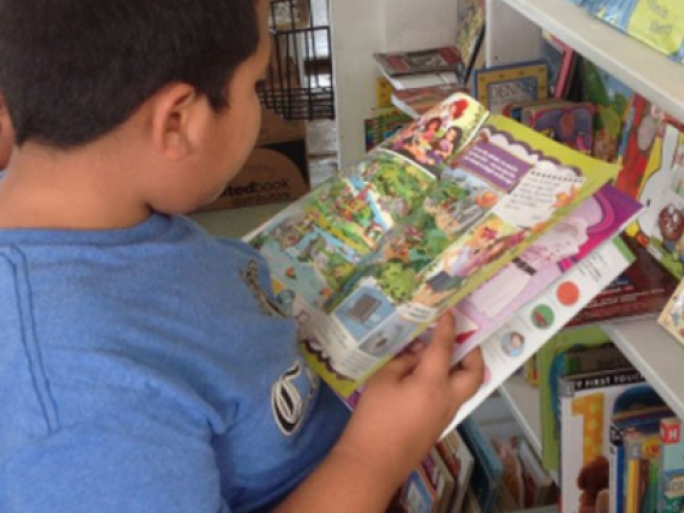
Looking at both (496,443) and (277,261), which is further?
(496,443)

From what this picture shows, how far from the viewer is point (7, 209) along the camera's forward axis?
79 centimetres

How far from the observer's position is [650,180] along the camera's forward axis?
1.42 metres

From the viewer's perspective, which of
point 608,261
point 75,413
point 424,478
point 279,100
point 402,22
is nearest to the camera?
point 75,413

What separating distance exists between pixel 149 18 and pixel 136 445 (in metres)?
0.31

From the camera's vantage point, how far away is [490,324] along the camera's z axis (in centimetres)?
102

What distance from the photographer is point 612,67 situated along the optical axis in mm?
1095

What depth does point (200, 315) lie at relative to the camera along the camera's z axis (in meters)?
0.81

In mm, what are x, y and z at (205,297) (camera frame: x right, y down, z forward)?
(-114, 34, 824)

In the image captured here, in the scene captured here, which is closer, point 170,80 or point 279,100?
point 170,80

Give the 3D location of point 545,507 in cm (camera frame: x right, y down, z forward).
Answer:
(38, 46, 186)

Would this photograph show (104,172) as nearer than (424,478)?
Yes

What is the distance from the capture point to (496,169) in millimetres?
1093

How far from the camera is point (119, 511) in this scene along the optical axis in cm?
70

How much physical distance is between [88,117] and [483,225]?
17.8 inches

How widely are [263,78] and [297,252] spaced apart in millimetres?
349

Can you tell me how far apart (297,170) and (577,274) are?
8.83 feet

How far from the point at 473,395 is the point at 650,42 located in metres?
0.45

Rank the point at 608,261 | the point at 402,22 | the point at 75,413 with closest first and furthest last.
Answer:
1. the point at 75,413
2. the point at 608,261
3. the point at 402,22

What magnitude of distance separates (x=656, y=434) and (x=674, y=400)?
8.6 inches

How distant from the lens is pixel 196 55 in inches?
29.0

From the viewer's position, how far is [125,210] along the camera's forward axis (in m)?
0.80

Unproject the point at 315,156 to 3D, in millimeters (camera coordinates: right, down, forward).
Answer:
(-108, -407, 4058)
